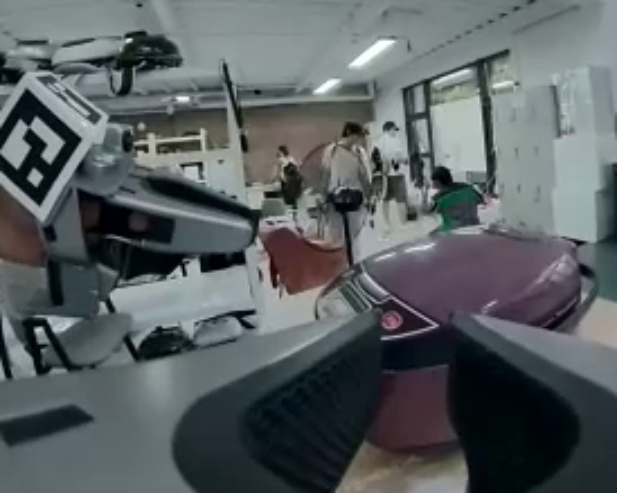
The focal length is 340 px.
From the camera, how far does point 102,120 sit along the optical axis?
256 mm

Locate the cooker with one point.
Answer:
(471, 280)

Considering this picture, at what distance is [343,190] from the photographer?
92.38 inches

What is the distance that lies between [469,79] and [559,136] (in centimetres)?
206.6

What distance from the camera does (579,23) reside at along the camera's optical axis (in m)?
2.165

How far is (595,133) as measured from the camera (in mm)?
2195

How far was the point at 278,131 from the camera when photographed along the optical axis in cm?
584.6

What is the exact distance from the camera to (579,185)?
2428 millimetres

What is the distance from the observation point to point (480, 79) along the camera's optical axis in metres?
3.930

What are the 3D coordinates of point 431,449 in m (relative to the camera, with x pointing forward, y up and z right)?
(0.376, -0.245, 0.126)

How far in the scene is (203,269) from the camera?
8.571ft

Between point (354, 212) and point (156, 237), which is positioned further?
point (354, 212)

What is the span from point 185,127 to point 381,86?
3668 millimetres

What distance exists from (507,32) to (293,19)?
8.673 feet

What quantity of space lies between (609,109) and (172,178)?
3.580 metres

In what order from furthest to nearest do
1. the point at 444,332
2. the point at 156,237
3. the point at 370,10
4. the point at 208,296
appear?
the point at 370,10 → the point at 208,296 → the point at 444,332 → the point at 156,237

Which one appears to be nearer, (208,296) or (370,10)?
(208,296)

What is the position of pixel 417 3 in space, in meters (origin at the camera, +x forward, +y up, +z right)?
(2.872, 2.559, 1.036)
